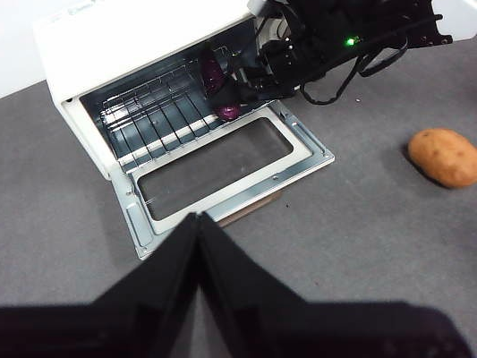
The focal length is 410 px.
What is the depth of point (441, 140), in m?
0.515
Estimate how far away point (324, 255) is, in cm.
51.4
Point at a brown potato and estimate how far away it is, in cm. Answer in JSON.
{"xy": [444, 154], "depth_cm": 50.5}
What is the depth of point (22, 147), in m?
0.762
